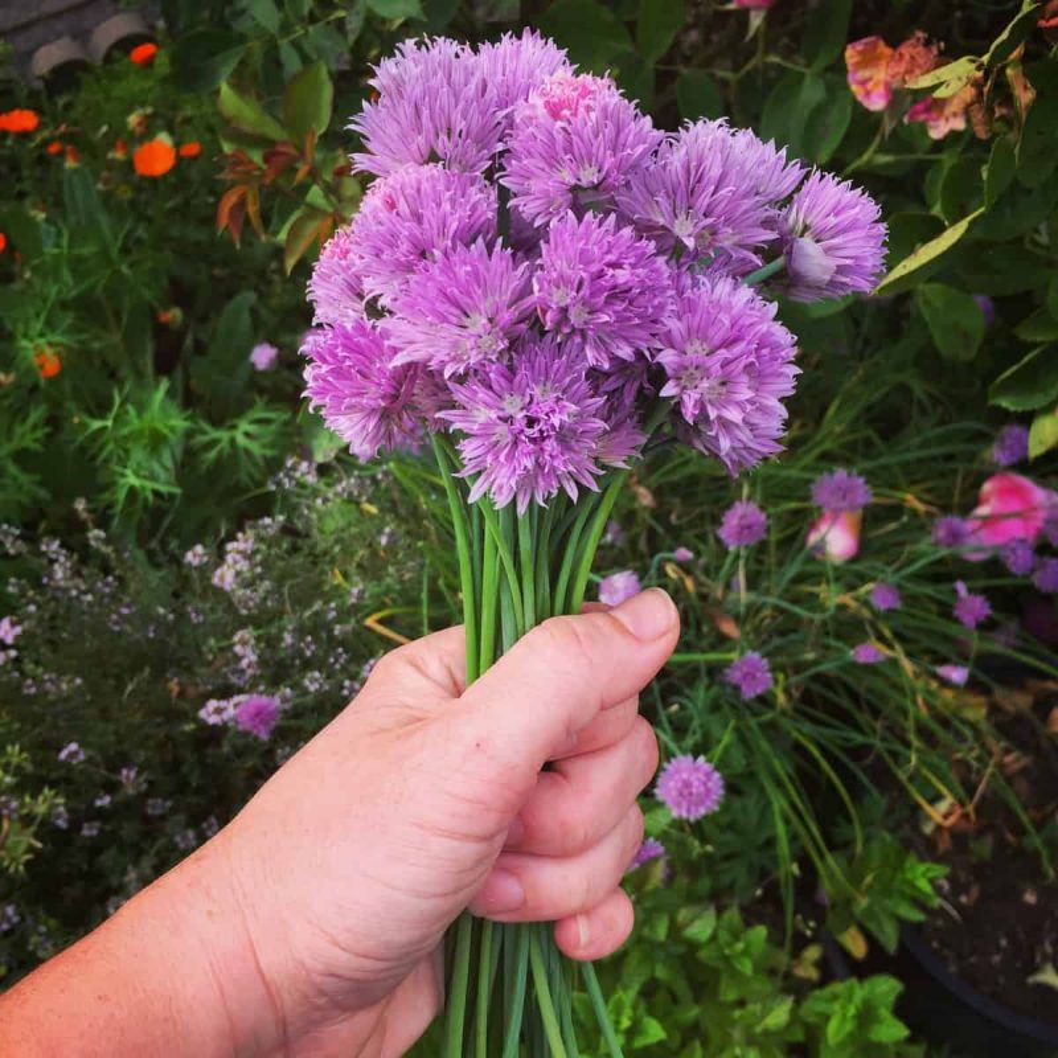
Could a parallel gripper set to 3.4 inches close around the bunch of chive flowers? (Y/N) N
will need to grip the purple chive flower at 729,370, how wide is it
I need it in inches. approx. 1.3 inches
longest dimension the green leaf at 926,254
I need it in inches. approx. 1.7 inches
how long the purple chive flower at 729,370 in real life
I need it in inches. approx. 1.9 inches
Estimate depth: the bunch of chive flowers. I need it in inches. approx. 16.0 inches
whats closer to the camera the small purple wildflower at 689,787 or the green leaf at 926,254 the green leaf
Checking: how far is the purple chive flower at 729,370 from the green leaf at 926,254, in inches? approx. 5.8 inches
